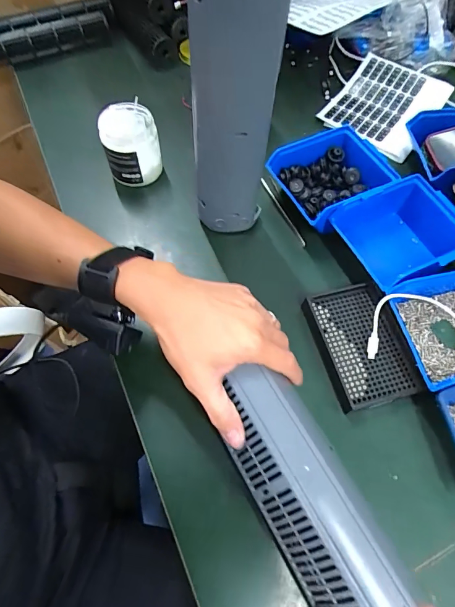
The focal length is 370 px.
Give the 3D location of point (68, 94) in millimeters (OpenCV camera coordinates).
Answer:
(-291, -382, 681)

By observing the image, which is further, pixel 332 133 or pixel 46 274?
pixel 332 133

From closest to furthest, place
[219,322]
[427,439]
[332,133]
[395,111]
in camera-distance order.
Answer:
[219,322]
[427,439]
[332,133]
[395,111]

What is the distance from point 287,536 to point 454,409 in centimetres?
22.6

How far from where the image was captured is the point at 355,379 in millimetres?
404

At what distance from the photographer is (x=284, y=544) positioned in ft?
1.008

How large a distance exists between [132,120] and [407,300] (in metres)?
0.436

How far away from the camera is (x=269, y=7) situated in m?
0.283

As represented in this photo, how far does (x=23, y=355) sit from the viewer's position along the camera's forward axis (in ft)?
2.177

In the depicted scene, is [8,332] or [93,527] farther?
[8,332]

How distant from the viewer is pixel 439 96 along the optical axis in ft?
2.065

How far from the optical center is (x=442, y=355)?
1.370 feet

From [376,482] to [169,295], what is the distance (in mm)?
279

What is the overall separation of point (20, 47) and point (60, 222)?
517 millimetres

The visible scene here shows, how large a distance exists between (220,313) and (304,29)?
601 mm

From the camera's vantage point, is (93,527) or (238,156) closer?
(93,527)

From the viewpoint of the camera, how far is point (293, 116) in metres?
0.641

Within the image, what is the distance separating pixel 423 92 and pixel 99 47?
23.32 inches

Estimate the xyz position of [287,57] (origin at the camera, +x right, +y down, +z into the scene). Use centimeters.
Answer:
(11.3, -46.1, 69.7)

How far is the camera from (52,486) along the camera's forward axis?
435mm

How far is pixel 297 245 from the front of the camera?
1.653 feet

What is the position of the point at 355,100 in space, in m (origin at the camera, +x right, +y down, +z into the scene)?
(0.225, -0.356, 0.651)

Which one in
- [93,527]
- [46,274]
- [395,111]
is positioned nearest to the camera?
[46,274]
